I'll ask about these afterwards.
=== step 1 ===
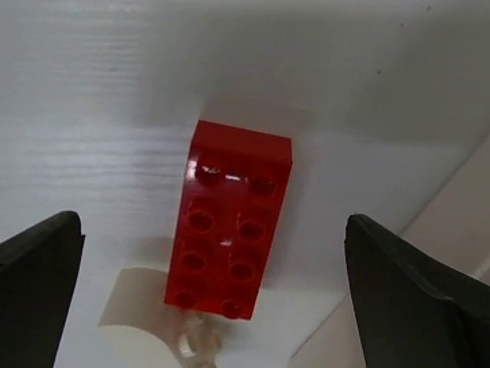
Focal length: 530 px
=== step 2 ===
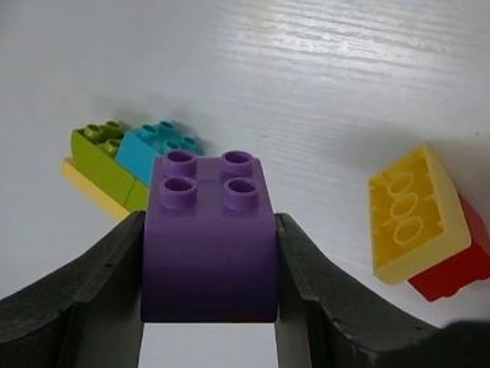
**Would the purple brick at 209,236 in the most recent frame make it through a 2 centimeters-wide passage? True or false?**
false

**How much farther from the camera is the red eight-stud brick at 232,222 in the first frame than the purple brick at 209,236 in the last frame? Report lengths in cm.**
4.3

